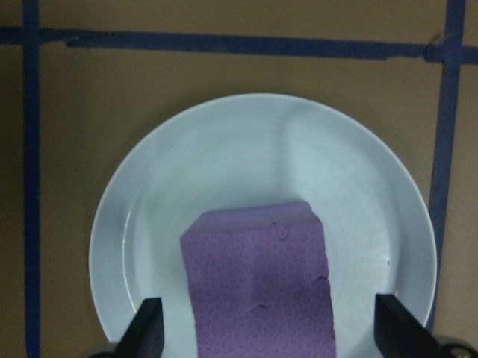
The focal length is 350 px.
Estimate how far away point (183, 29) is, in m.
0.213
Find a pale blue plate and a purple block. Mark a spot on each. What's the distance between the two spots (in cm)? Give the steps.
Pale blue plate: pixel (150, 193), depth ≈ 21.6 cm
Purple block: pixel (257, 283), depth ≈ 16.4 cm
Offset in the image plane ≈ 7.6 cm
Depth offset = 21.6 - 16.4 = 5.2 cm
Straight-line distance = √(offset in the image plane² + depth offset²) = √(7.6² + 5.2²) = 9.2 cm
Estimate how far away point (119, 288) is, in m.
0.216
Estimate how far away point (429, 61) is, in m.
0.209
